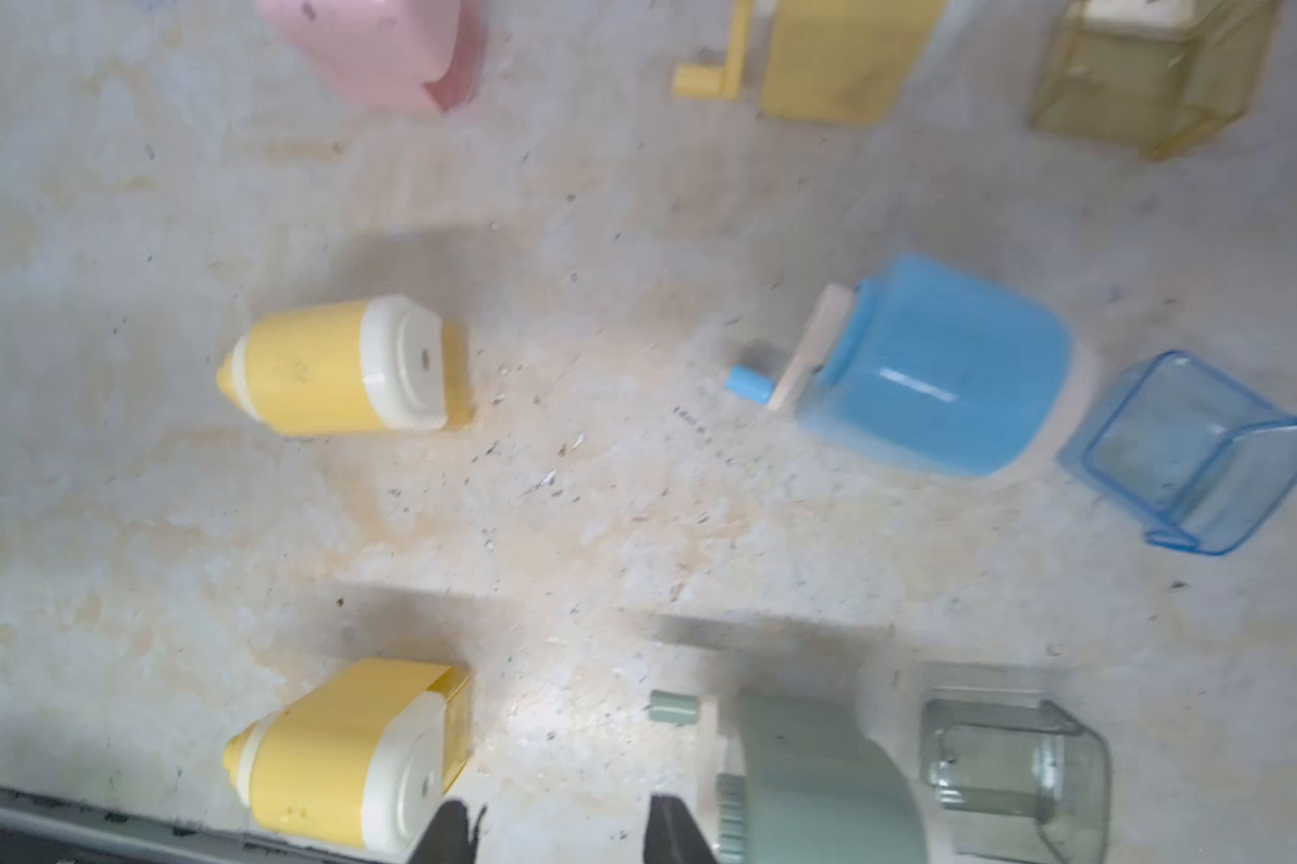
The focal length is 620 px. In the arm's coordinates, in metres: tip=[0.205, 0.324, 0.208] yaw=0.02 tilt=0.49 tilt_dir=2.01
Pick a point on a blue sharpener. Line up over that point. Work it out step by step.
Blue sharpener: pixel (939, 369)
Going straight down, the gripper lands at: (657, 554)
Gap right in the image ≈ 0.089 m
Gap up in the image ≈ 0.071 m
Image right, in the arm's axes = (cos(yaw), sin(yaw)) = (cos(0.02), sin(0.02)) = (1.000, 0.020)
Image up, in the arm's axes = (-sin(yaw), cos(yaw)) = (-0.020, 1.000)
Move = gap right × image right + gap up × image up = 0.089 × (1.000, 0.020) + 0.071 × (-0.020, 1.000) = (0.088, 0.073) m
New position = tip + move = (0.205, 0.324) + (0.088, 0.073) = (0.293, 0.397) m
Distance to move = √(0.088² + 0.073²) = 0.114 m
Lined up before the move (within 0.02 m)? 0.114 ≥ 0.02, so no
